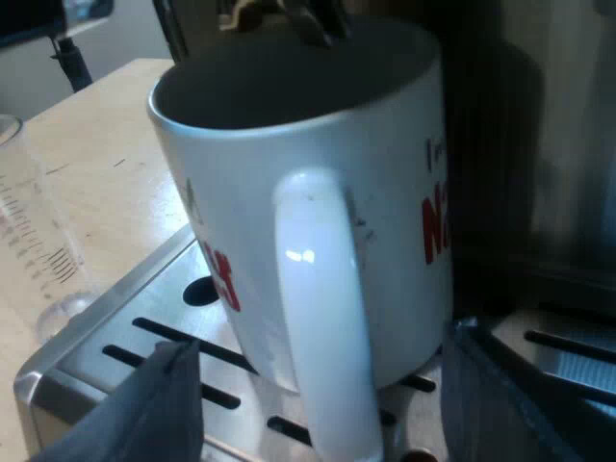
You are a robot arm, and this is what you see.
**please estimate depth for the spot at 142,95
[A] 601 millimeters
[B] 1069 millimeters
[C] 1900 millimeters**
A

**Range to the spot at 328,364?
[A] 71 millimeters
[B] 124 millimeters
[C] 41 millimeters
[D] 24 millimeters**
B

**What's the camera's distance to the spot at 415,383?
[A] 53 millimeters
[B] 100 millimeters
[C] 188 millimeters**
C

